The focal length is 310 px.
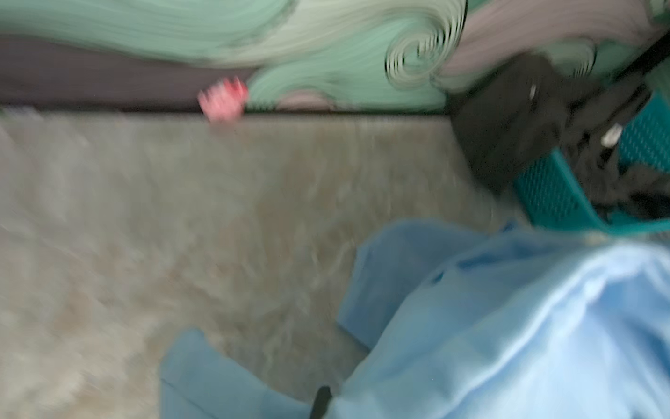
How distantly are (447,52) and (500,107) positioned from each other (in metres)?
0.124

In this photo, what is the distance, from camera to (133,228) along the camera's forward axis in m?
0.362

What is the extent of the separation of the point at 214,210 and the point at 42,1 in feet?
0.869

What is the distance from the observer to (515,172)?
44.7 cm

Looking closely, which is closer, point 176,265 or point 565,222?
point 176,265

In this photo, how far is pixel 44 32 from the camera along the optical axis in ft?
1.180

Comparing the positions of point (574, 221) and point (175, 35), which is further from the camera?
point (574, 221)

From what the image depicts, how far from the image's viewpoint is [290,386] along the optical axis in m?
0.328

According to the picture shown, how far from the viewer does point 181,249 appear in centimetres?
36.5

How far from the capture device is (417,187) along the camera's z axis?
0.496m

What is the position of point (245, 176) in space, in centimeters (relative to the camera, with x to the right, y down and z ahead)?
(-12.2, -4.0, 42.8)

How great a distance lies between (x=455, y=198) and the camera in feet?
1.654

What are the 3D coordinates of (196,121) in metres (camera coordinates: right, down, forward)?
(-0.197, -0.116, 0.449)

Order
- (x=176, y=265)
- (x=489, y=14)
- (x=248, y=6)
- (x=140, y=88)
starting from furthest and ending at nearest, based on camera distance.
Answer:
(x=489, y=14) > (x=140, y=88) > (x=248, y=6) > (x=176, y=265)

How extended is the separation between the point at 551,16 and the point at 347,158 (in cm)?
39.7

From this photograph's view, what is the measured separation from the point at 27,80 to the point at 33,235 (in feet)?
0.646

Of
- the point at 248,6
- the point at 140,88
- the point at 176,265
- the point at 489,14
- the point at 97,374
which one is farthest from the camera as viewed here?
the point at 489,14

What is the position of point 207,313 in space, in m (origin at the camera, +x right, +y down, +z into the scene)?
(-0.139, 0.106, 0.340)

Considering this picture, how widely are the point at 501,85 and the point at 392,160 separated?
203 millimetres

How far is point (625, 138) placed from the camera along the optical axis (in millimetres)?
635

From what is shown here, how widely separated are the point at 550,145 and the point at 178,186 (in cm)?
50.5

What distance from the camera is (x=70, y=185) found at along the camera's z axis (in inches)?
14.39

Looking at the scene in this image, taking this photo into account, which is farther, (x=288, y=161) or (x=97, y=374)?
(x=288, y=161)
